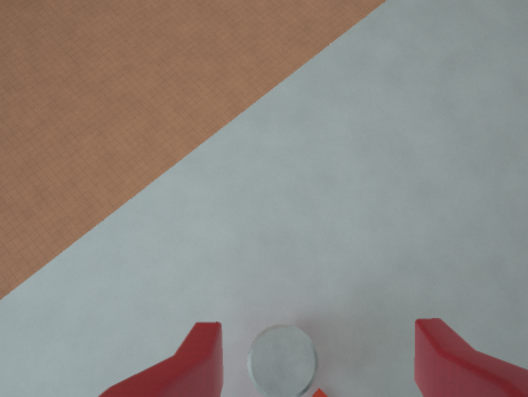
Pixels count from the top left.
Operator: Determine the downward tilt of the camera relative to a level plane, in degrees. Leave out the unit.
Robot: 71
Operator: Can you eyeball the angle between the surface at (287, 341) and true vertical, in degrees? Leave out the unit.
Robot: 90
